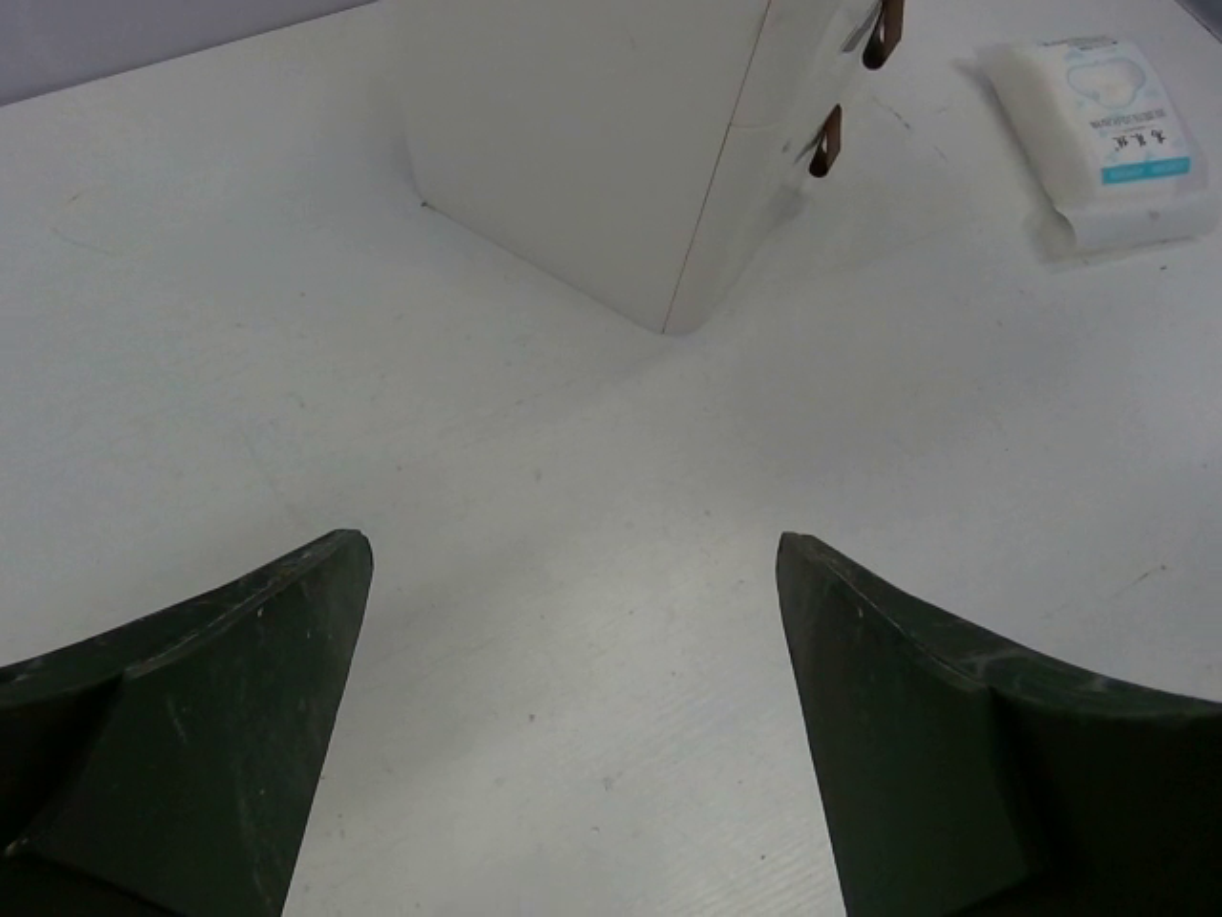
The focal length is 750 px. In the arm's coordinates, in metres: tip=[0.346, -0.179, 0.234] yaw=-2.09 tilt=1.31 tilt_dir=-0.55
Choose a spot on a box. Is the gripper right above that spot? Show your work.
Box: pixel (573, 134)
Where the gripper would land: (541, 693)
Error right in the picture ≈ 0.003 m
Error up in the picture ≈ 0.215 m
Picture right, in the arm's axes = (cos(yaw), sin(yaw)) = (cos(-2.09), sin(-2.09)) = (-0.496, -0.868)
Picture up, in the arm's axes = (-sin(yaw), cos(yaw)) = (0.868, -0.496)
Move = error right * picture right + error up * picture up = 0.003 * (-0.496, -0.868) + 0.215 * (0.868, -0.496) = (0.185, -0.109) m
Goal = tip + move = (0.346, -0.179) + (0.185, -0.109) = (0.531, -0.288) m
Distance to move = sqrt(0.185^2 + (-0.109)^2) = 0.215 m
Lined up (within 0.02 m)? 0.215 >= 0.02, so no
